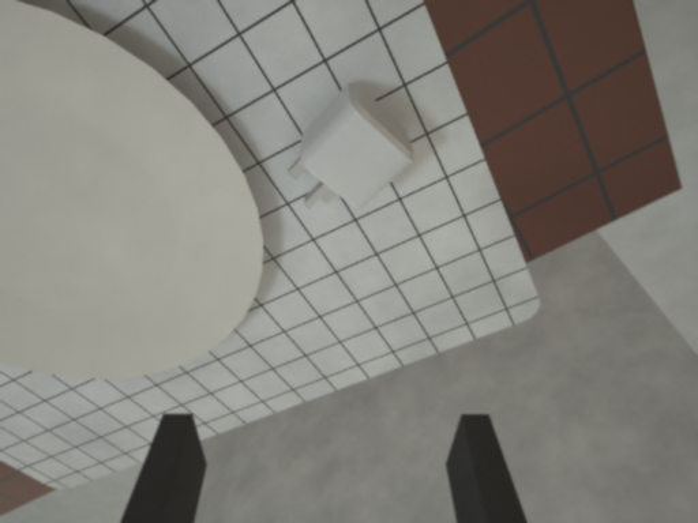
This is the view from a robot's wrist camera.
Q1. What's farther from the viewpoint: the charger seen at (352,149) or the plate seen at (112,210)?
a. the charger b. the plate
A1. b. the plate

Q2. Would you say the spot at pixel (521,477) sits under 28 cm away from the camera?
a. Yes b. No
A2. b. No

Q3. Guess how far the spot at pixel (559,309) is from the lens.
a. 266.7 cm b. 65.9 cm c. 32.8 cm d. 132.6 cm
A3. b. 65.9 cm

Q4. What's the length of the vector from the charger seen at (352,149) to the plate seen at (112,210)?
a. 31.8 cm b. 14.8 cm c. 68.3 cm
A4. b. 14.8 cm

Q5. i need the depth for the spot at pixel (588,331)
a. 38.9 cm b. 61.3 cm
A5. b. 61.3 cm

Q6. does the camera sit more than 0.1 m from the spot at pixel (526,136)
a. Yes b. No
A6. a. Yes

